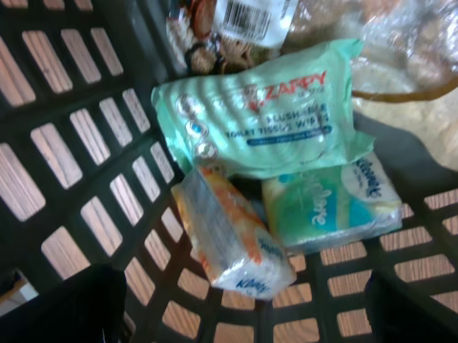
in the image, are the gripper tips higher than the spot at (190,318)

Yes

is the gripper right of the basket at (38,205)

Yes

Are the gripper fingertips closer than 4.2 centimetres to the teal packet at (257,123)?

No

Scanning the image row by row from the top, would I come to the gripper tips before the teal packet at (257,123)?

No

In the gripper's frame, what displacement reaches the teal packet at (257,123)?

1 centimetre to the right, 2 centimetres up and 10 centimetres forward

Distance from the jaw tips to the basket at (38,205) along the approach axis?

Roughly 2 centimetres

